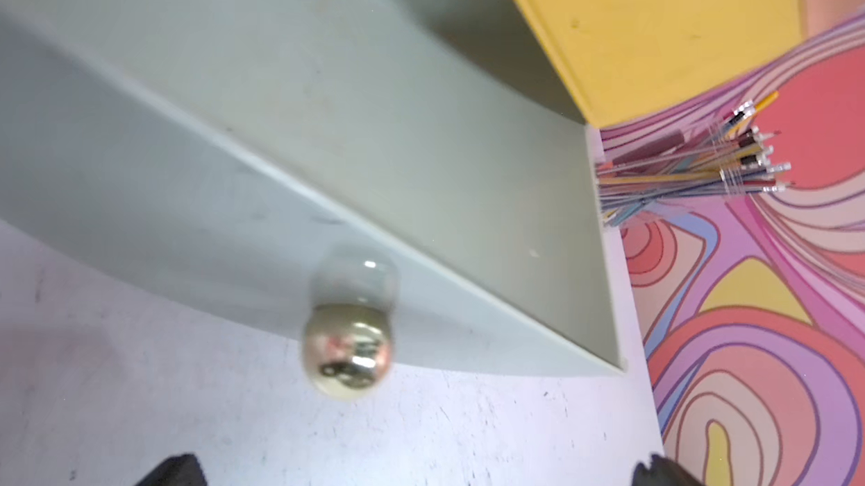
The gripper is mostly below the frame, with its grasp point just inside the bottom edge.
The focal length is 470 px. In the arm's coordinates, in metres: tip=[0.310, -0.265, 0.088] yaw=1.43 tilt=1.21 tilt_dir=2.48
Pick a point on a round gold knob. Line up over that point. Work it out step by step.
Round gold knob: at (350, 334)
Where the gripper would land: (213, 484)
Offset right in the image: about -0.010 m, ignoring height (the point only appears right of the landing spot because of the viewpoint)
Offset up in the image: about 0.029 m
Image right, in the arm's axes = (cos(yaw), sin(yaw)) = (cos(1.43), sin(1.43)) = (0.140, 0.990)
Image up, in the arm's axes = (-sin(yaw), cos(yaw)) = (-0.990, 0.140)
Move = offset right * image right + offset up * image up = -0.010 * (0.140, 0.990) + 0.029 * (-0.990, 0.140) = (-0.030, -0.006) m
Target = tip + move = (0.310, -0.265) + (-0.030, -0.006) = (0.280, -0.271) m
Length of the move = sqrt((-0.030)^2 + (-0.006)^2) = 0.031 m
Already lined up (within 0.02 m)? 0.031 >= 0.02, so no
